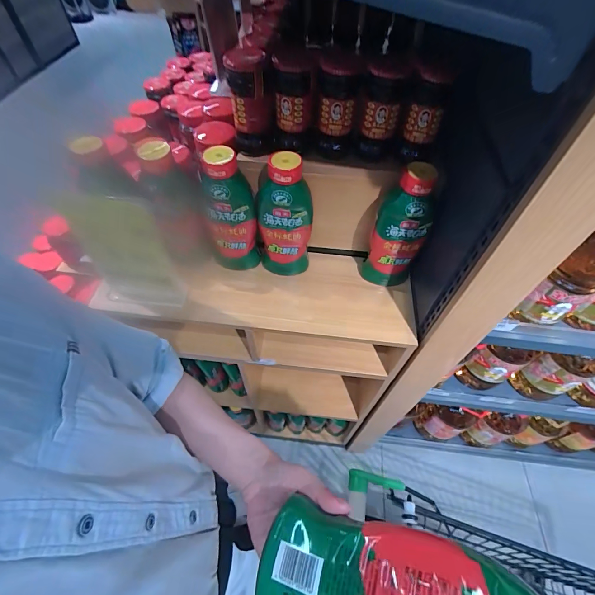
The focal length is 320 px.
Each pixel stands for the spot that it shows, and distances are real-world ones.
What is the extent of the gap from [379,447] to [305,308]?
1.037 metres

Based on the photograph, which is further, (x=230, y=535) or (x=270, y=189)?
(x=270, y=189)

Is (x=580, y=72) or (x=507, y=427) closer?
(x=580, y=72)

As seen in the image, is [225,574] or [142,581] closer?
[142,581]

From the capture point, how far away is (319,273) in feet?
2.180

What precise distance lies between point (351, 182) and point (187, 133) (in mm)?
400

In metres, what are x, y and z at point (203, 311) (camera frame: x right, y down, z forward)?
(-0.176, 0.026, 0.602)

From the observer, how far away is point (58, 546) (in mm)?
192

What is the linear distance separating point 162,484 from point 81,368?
0.140 meters

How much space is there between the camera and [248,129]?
1.669 ft

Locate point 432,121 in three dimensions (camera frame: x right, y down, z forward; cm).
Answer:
(19.6, -25.5, 46.6)

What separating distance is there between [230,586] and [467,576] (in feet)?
1.034

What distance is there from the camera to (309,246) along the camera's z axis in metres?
0.689

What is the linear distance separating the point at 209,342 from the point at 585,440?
54.38 inches

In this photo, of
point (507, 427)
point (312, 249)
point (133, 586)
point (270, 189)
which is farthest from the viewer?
point (507, 427)

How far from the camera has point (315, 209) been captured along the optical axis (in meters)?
0.612

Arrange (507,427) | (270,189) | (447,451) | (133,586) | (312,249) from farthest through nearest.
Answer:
(447,451)
(507,427)
(312,249)
(270,189)
(133,586)

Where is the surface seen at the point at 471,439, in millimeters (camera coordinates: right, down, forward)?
(687, 561, 1266)

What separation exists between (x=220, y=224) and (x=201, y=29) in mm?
1761

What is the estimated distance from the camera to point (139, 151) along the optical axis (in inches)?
19.10

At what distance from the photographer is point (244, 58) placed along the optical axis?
1.456 feet

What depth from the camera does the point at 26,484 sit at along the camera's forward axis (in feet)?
0.611

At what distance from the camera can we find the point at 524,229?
341 millimetres
